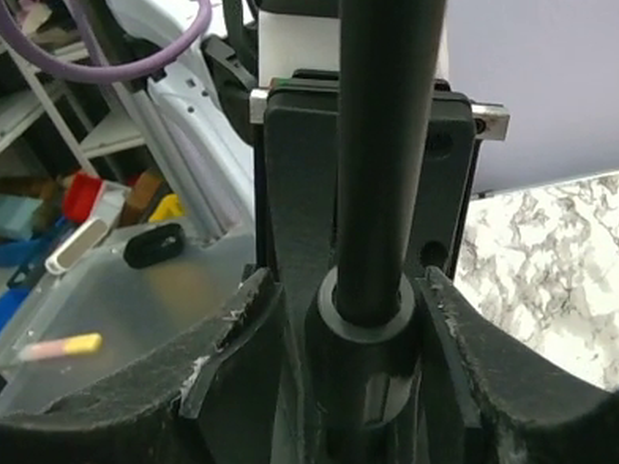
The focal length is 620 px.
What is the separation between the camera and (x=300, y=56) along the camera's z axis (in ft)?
0.600

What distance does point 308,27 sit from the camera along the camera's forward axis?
17.9cm

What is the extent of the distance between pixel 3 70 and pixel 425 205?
2.880 meters

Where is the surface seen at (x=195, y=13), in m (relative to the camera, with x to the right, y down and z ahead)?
(-0.071, -0.136, 0.386)

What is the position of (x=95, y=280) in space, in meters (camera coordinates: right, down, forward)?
(-0.302, 0.067, 0.919)

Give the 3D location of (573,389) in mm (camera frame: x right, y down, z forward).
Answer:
(32, 19, 73)

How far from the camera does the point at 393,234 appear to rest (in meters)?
0.099

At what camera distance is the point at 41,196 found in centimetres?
262.6

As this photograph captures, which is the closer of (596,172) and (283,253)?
(283,253)

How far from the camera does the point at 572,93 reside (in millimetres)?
689

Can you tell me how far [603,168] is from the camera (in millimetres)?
738

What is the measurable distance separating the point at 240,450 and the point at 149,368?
24mm

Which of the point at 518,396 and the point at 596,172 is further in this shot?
the point at 596,172

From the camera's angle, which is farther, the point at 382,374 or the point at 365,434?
the point at 365,434

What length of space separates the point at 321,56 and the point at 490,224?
55.2 centimetres

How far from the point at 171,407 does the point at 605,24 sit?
69.9 cm

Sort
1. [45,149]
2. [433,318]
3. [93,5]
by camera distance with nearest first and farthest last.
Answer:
[433,318], [93,5], [45,149]

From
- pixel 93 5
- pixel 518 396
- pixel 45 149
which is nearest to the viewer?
pixel 518 396

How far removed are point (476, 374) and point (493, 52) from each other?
0.663 meters

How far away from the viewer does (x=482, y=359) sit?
0.086 meters

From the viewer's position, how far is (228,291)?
77.8 centimetres

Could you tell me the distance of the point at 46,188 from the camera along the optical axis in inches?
103.99
